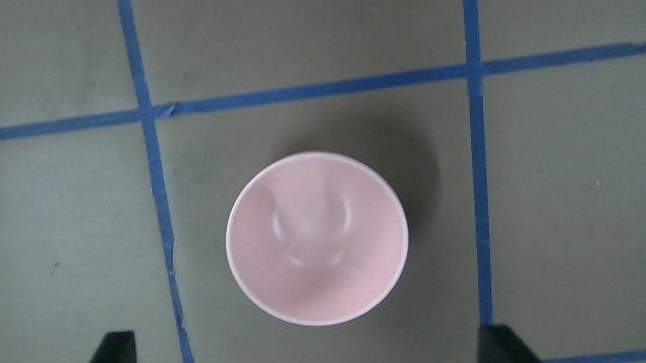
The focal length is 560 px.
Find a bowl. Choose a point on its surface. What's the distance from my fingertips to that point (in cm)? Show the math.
Where the fingertips would meet: pixel (303, 341), depth ≈ 16.0 cm
Bowl: pixel (316, 224), depth ≈ 41.2 cm
Ahead = object depth - fingertip depth = 41.2 - 16.0 = 25.2 cm
Right of the fingertips ≈ 2.9 cm
Down from the fingertips ≈ 0.5 cm
Total distance = √(ahead² + right² + down²) = √(25.2² + 2.9² + 0.5²) = 25.4 cm
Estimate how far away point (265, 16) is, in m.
0.383
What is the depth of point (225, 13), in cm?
38.5
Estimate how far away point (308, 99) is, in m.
0.396
